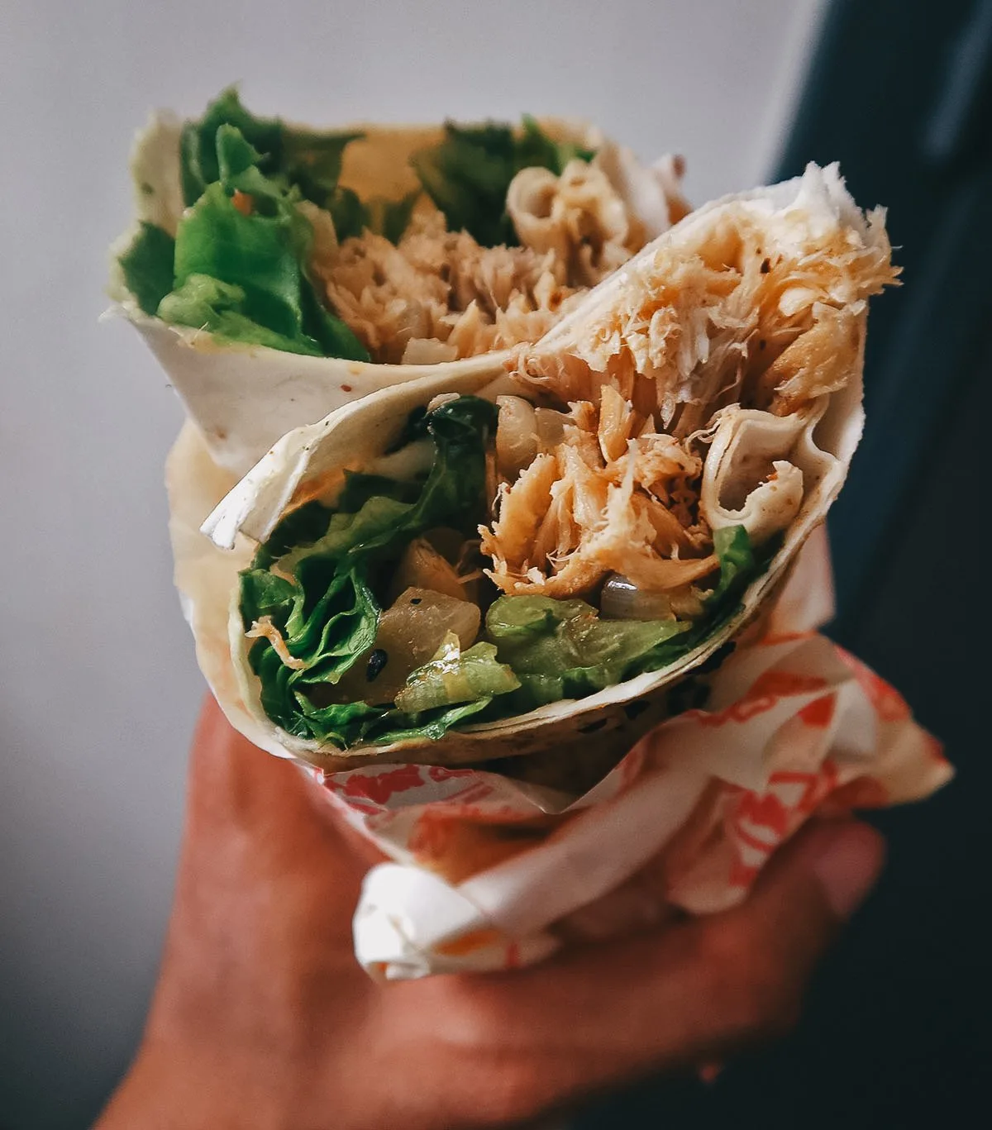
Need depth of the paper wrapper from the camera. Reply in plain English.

Maybe 0.159 metres.

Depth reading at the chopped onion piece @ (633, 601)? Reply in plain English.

The chopped onion piece @ (633, 601) sits about 0.122 metres away.

